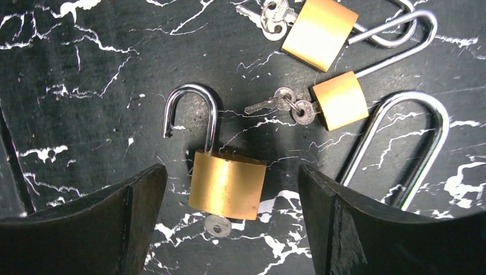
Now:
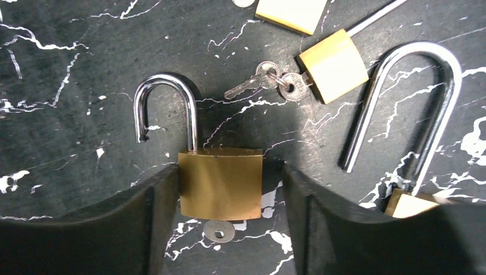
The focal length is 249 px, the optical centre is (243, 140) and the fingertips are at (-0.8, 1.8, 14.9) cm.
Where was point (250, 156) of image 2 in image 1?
[256, 165]
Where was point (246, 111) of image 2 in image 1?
[260, 126]
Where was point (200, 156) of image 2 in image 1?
[213, 158]
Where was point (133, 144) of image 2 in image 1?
[160, 138]
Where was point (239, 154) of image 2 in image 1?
[247, 162]
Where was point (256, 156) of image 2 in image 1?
[261, 166]
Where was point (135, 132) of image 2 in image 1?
[162, 128]
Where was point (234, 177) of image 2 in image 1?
[239, 180]
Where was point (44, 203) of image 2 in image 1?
[75, 176]
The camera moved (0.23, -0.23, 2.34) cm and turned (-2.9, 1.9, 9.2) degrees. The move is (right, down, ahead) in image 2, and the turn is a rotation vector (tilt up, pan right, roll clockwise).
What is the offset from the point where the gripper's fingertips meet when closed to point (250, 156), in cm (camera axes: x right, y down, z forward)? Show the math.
In image 1: (256, 165)
Lens distortion: small
Corrected for the turn = (256, 165) rotated by (2.9, -1.9, -9.2) degrees = (251, 151)
Shift in y = 151 − 156 = -5 px, too small to triangulate
Estimated depth ≈ 13.4 cm
Right of the camera = (x − centre x) × depth ÷ focal length = (250 − 243) × 13.4 ÷ 249 = 0.4 cm
Down from the camera = (y − centre y) × depth ÷ focal length = (156 − 140) × 13.4 ÷ 249 = 0.9 cm
Offset = (right, down, depth) − fingertips = (0.4, 0.9, 13.4) − (-0.8, 1.8, 14.9) = (1.2, -0.9, -1.5) cm
Between the fingers? maybe
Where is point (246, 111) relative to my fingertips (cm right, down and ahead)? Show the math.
In image 1: (260, 126)
Lens distortion: small
Corrected for the turn = (260, 126) rotated by (2.9, -1.9, -9.2) degrees = (248, 112)
Shift in x = 248 − 246 = 2 px, too small to triangulate
Estimated depth ≈ 14.5 cm
Right of the camera = (x − centre x) × depth ÷ focal length = (246 − 243) × 14.5 ÷ 249 = 0.2 cm
Down from the camera = (y − centre y) × depth ÷ focal length = (111 − 140) × 14.5 ÷ 249 = -1.7 cm
Offset = (right, down, depth) − fingertips = (0.2, -1.7, 14.5) − (-0.8, 1.8, 14.9) = (1.0, -3.5, -0.4) cm
Between the fingers? no
